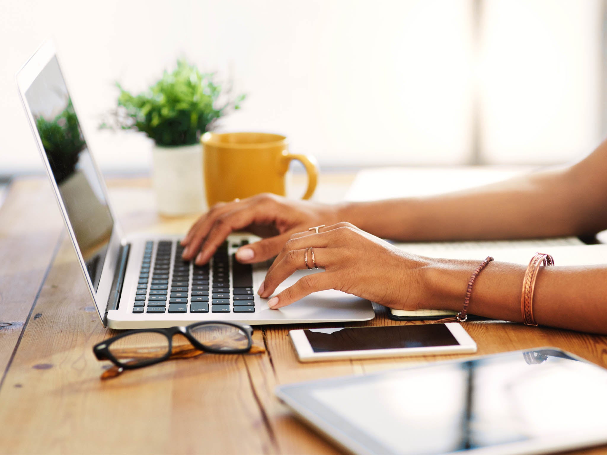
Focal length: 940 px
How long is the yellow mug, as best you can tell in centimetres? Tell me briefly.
Around 12.0 cm long.

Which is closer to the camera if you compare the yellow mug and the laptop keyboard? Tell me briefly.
It looks like the laptop keyboard is nearer.

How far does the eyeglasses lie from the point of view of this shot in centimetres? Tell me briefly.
Close to 67.2 cm.

